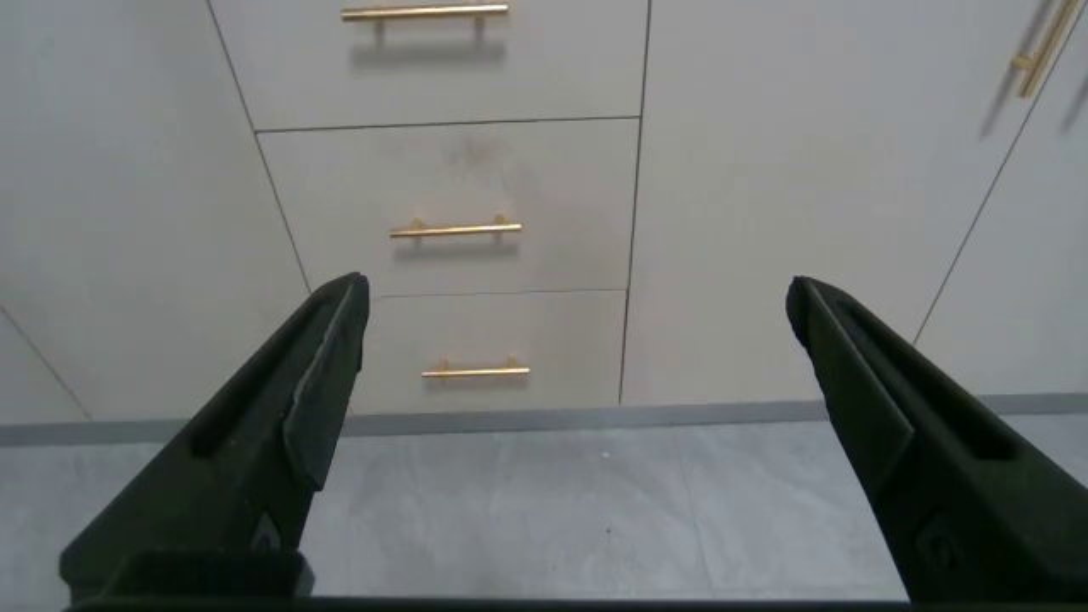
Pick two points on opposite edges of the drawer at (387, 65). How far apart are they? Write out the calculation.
Real size ≈ 41.3 cm
Endpoints: (233, 65), (641, 65)
Size in pixels = 641 - 233 = 408 px
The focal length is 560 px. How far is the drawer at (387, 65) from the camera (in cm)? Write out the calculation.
Distance = focal length · real size / size in pixels = 560 · 41.3 / 408 = 56.7 cm
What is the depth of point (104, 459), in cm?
92.4
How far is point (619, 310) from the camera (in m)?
0.804
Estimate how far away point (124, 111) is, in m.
0.579
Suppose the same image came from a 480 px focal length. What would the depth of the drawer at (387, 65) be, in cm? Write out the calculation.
Distance = focal length · real size / size in pixels = 480 · 41.3 / 408 = 48.6 cm
